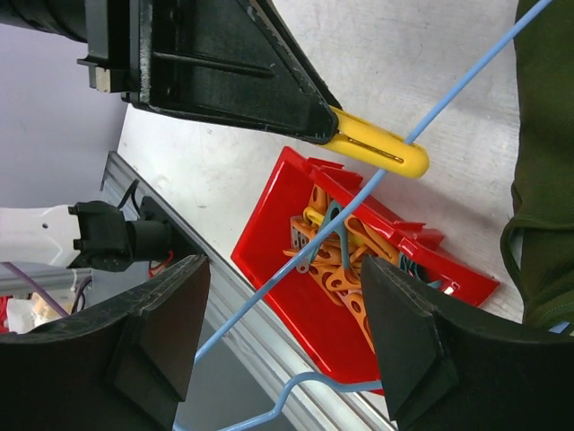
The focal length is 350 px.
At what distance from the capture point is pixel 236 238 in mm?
449

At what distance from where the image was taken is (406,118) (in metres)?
0.30

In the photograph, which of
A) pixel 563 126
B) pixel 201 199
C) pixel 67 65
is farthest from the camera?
pixel 67 65

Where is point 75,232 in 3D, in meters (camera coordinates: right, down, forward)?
(-0.258, 0.022, 0.431)

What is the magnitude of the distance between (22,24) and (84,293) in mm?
756

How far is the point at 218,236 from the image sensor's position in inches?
18.66

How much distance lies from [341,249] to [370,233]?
0.090ft

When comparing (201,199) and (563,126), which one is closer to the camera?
(563,126)

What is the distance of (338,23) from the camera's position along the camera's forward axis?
1.156ft

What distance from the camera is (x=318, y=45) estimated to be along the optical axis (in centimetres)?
36.8

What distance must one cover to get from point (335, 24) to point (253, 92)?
0.26 meters

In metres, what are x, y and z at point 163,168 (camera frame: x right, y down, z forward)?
(-0.200, -0.075, 0.579)

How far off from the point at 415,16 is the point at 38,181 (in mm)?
685

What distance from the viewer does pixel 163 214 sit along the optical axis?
55.8cm

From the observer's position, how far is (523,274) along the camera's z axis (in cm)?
22.1

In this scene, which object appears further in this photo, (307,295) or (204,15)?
(307,295)

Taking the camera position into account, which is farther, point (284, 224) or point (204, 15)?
point (284, 224)

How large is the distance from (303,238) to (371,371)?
12.5 centimetres

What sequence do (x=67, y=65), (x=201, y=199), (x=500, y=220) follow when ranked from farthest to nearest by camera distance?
(x=67, y=65) → (x=201, y=199) → (x=500, y=220)

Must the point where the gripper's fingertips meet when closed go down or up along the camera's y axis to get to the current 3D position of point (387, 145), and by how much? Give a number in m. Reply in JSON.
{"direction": "up", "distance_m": 0.047}

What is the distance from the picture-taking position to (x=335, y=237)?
0.962 ft

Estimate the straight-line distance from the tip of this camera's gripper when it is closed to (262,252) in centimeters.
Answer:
18.5

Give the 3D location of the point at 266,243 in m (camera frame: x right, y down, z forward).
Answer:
(-0.017, 0.027, 0.331)

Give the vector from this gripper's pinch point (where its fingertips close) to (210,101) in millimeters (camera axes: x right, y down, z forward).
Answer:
(-30, -69, 7)

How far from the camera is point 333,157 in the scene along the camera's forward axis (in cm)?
35.2

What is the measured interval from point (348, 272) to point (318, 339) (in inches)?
2.36

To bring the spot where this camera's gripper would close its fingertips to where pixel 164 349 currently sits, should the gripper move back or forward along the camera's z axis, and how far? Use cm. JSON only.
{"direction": "back", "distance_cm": 5.0}
